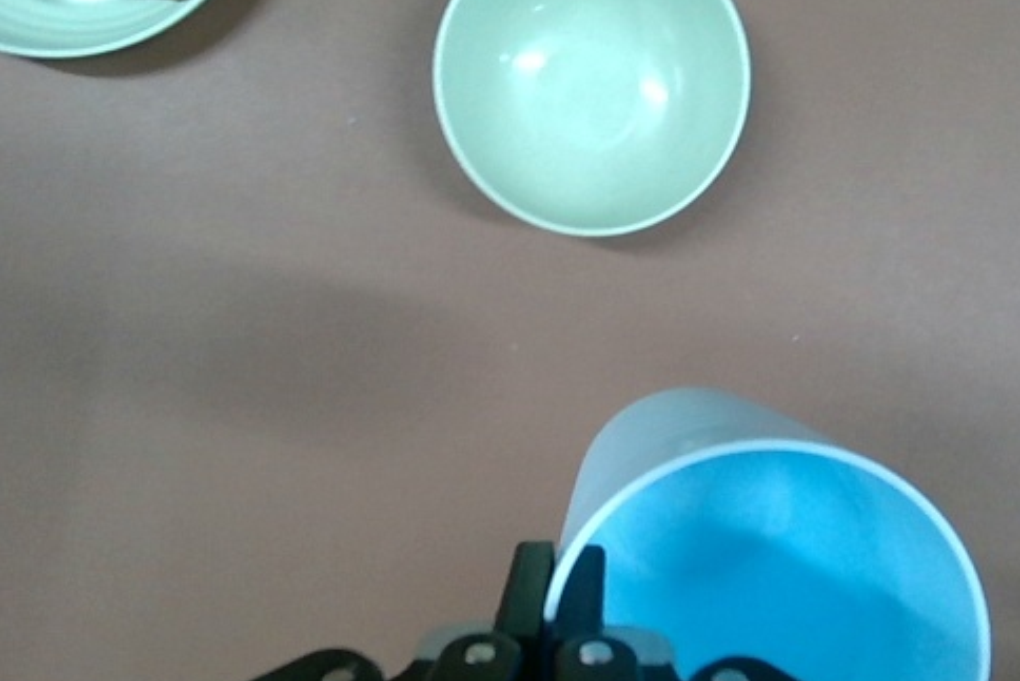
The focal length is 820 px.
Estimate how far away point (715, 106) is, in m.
0.37
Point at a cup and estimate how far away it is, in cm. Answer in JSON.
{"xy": [759, 540], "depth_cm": 20.7}
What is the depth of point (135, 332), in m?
0.40
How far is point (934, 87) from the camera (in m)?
0.41
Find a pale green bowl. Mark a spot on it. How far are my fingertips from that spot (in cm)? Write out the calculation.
Where the fingertips would meet: pixel (558, 621), depth ≈ 16.4 cm
Pale green bowl: pixel (591, 49), depth ≈ 39.3 cm
Forward = object depth - fingertip depth = 39.3 - 16.4 = 22.9 cm
Right of the fingertips ≈ 0.2 cm
Down from the fingertips ≈ -18.9 cm
Straight-line distance = sqrt(forward^2 + right^2 + down^2) = sqrt(22.9^2 + 0.2^2 + (-18.9)^2) = 29.7 cm
